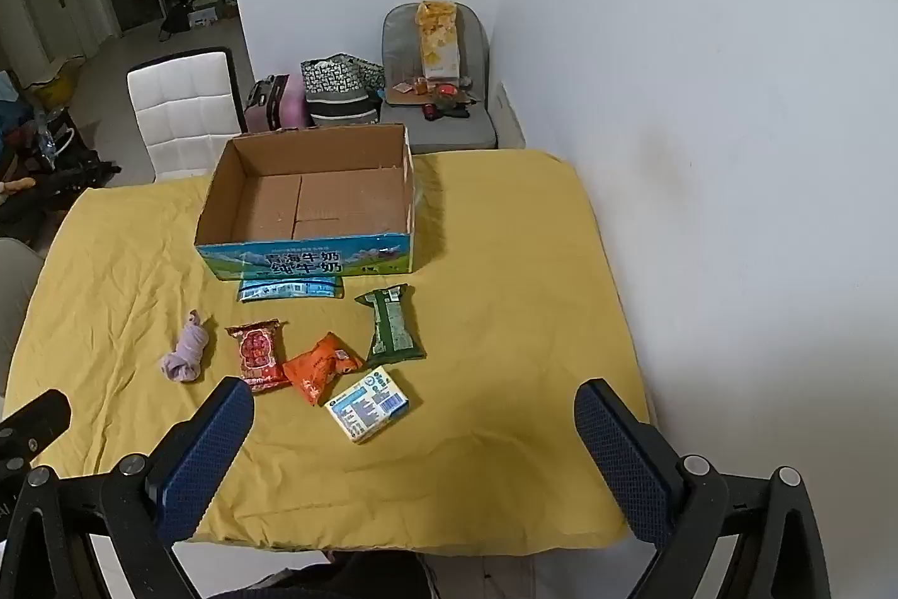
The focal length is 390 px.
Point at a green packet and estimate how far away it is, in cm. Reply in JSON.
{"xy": [392, 327], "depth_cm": 53.8}
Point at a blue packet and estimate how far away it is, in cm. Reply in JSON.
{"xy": [289, 289], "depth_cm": 59.6}
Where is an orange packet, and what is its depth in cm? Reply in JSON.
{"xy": [322, 366], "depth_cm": 50.9}
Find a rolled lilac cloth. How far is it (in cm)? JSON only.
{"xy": [187, 356], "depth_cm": 50.2}
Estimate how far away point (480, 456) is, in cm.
46.7
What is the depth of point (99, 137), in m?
2.013
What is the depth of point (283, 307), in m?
0.591
